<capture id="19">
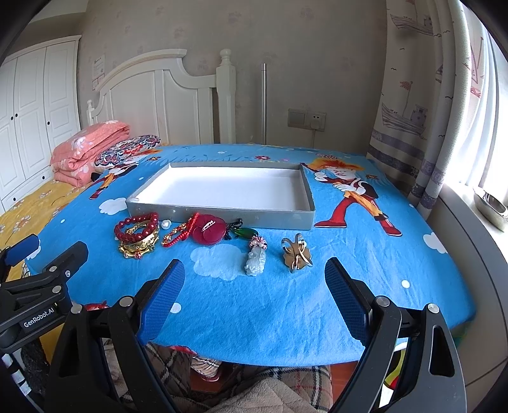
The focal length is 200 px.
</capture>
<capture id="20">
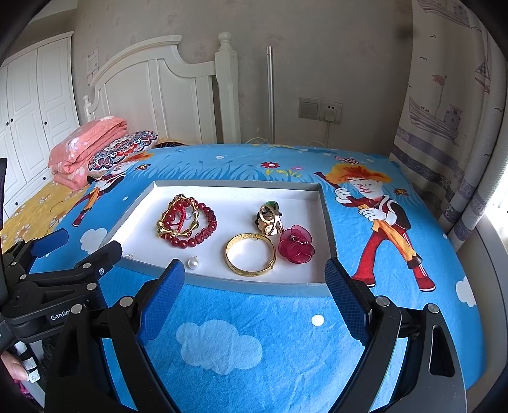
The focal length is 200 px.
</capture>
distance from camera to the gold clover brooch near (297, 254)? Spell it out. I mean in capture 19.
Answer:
Two hundred eight millimetres
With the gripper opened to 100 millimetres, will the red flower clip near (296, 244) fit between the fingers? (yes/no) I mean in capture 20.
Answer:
Yes
